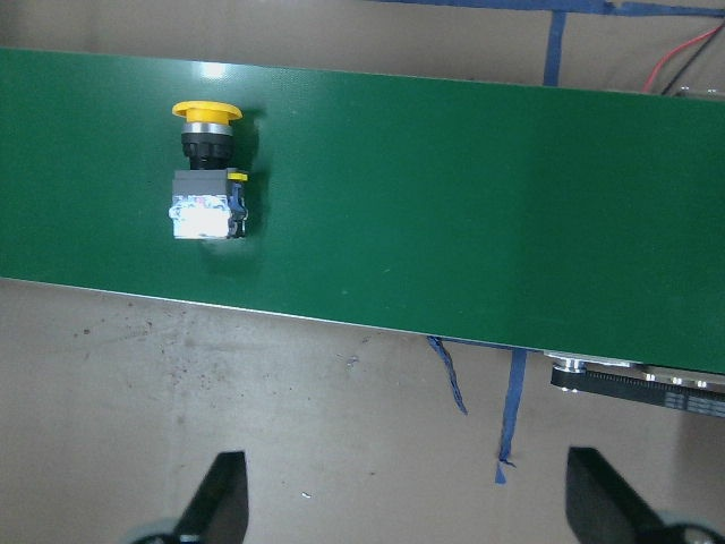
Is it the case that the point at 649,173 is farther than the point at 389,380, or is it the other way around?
the point at 389,380

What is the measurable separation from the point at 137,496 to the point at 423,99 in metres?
0.36

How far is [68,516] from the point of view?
1.366 feet

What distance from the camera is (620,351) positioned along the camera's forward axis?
29.4 cm

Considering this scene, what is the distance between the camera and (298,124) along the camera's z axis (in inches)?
12.53

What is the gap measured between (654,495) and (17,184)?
47.3cm

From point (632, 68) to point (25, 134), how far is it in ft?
1.32

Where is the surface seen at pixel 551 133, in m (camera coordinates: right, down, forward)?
(0.106, -0.079, 0.299)

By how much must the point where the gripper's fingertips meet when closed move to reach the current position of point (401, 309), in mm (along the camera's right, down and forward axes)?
(10, -35, 150)

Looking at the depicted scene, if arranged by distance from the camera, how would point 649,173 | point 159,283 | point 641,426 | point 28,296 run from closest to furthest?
point 649,173, point 159,283, point 641,426, point 28,296

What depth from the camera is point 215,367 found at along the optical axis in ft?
1.31

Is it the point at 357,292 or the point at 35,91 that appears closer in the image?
the point at 357,292

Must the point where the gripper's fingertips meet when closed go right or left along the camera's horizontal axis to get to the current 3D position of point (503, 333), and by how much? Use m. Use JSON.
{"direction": "right", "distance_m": 0.068}

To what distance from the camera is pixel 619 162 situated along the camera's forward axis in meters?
0.29

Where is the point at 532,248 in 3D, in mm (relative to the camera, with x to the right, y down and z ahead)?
(96, -13, 302)

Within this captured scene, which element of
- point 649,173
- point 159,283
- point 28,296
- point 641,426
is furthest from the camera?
point 28,296

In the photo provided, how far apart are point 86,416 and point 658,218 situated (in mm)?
425

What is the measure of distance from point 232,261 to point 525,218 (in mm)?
176

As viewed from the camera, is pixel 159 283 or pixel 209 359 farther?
pixel 209 359

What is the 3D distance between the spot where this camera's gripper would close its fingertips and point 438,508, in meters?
0.25

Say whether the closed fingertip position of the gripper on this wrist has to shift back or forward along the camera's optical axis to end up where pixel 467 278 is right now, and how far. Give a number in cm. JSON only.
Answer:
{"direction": "forward", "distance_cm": 14.6}

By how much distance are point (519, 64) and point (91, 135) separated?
288mm

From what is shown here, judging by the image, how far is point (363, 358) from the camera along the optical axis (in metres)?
0.38

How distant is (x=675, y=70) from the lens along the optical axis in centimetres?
35.3

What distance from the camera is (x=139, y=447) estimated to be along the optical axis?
407mm

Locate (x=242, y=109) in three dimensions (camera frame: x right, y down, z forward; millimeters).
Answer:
(-75, -100, 322)

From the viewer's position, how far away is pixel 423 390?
38.0 centimetres
